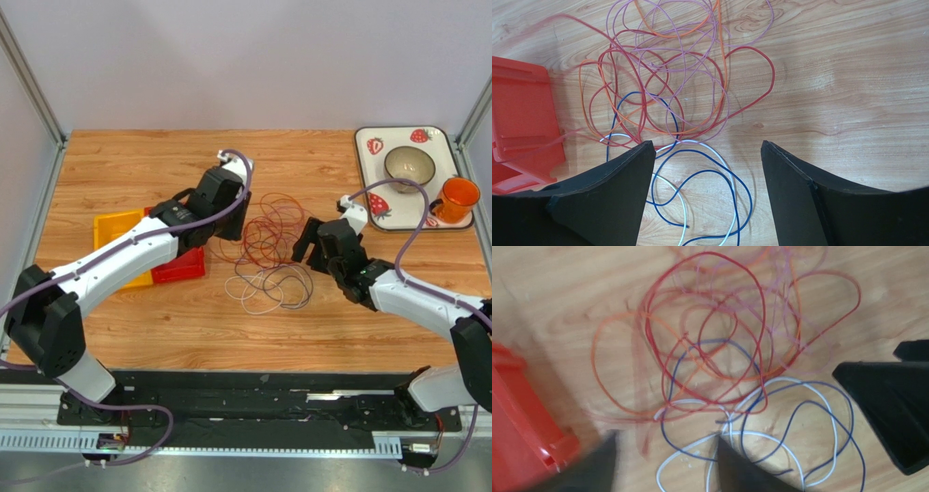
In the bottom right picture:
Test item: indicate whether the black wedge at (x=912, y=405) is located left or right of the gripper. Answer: right
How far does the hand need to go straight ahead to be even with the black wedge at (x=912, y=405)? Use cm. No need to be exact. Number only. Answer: 3
